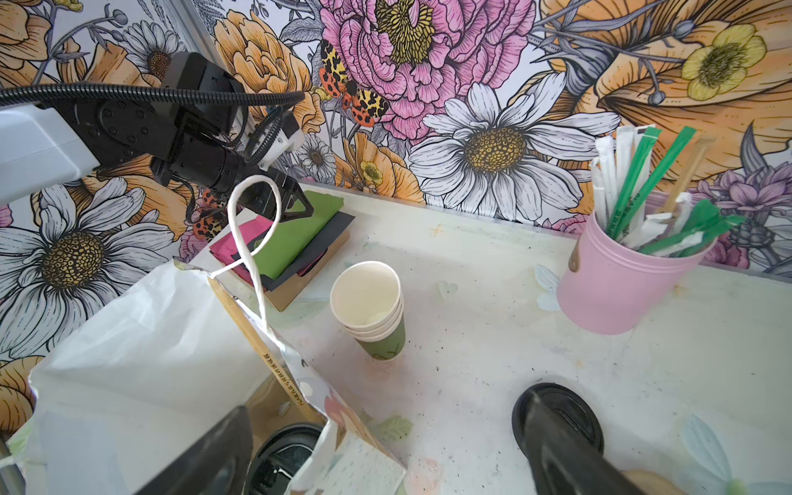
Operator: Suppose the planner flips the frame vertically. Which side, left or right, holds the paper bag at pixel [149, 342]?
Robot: Left.
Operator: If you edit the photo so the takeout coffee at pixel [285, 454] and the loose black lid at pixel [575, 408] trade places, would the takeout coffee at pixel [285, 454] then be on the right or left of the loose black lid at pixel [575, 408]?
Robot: Right.
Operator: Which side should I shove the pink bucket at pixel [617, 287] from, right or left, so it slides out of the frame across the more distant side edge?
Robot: Right.
